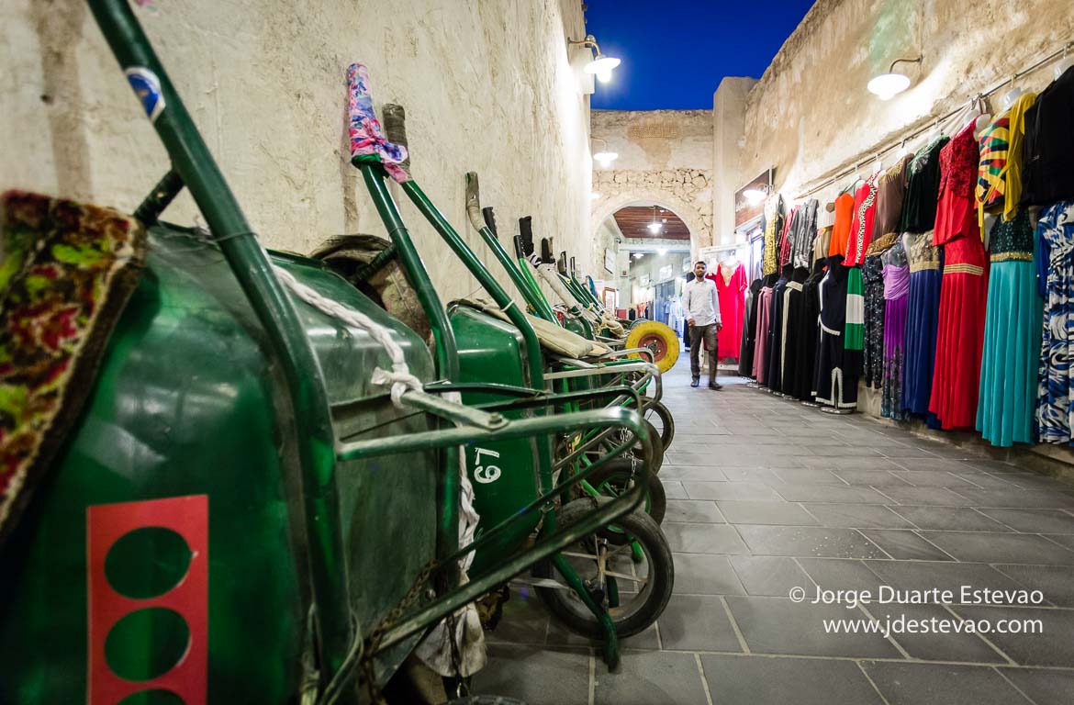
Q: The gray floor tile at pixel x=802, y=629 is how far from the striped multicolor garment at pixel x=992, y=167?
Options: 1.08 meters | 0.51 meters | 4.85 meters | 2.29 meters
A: 2.29 meters
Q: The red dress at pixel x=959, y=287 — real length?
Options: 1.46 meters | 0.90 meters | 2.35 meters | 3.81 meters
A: 1.46 meters
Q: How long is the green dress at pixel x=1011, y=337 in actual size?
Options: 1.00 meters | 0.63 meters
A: 1.00 meters
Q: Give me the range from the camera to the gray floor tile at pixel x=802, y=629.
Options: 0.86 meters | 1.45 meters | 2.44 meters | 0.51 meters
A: 1.45 meters
